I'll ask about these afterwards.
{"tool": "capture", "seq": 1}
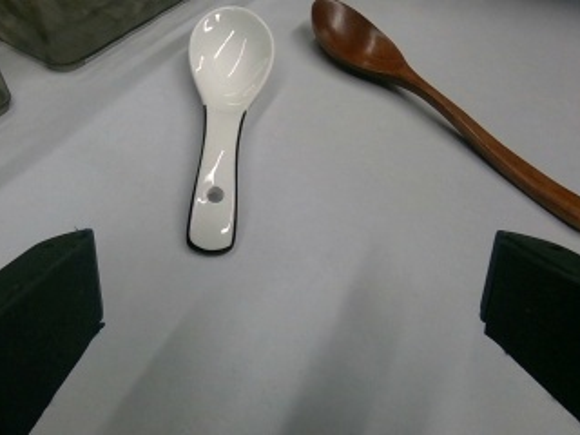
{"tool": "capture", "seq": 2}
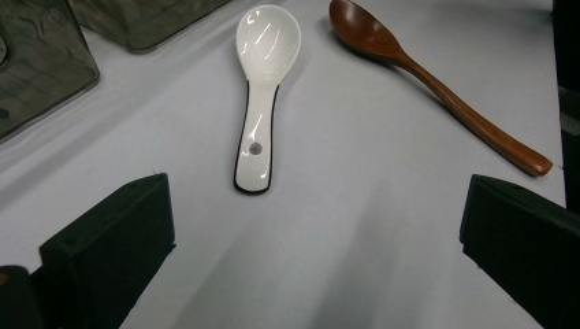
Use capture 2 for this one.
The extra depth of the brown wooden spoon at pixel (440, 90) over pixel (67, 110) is 4 cm.
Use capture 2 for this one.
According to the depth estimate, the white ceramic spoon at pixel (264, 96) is 16 cm from the camera.
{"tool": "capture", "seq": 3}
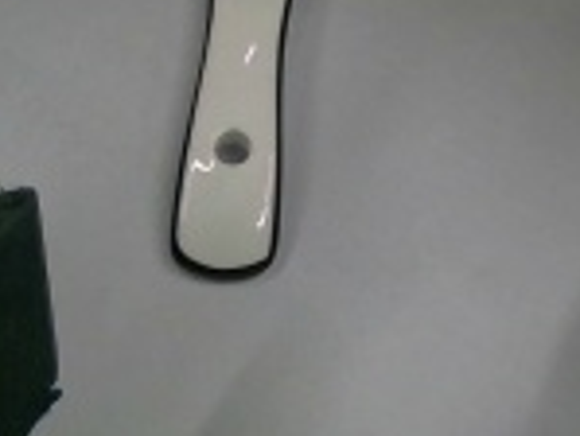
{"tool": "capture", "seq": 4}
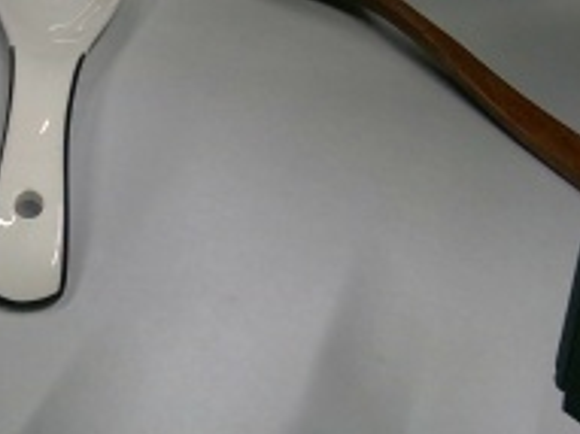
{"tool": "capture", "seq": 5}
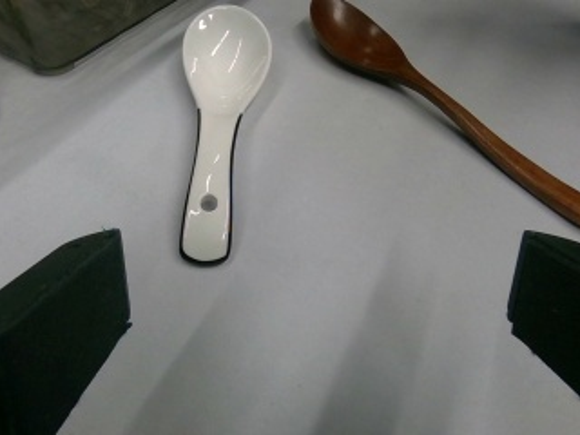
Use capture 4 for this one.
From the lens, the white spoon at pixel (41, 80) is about 15 cm away.
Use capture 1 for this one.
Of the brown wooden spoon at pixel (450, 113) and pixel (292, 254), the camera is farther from the brown wooden spoon at pixel (450, 113).
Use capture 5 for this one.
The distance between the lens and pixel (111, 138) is 16 cm.
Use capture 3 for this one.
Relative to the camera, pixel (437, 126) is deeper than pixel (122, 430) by 3 cm.
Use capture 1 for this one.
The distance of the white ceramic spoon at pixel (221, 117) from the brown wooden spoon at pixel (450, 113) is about 11 cm.
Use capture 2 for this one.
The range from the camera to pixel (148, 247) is 7 cm.
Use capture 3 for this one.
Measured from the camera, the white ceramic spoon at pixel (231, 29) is 16 cm away.
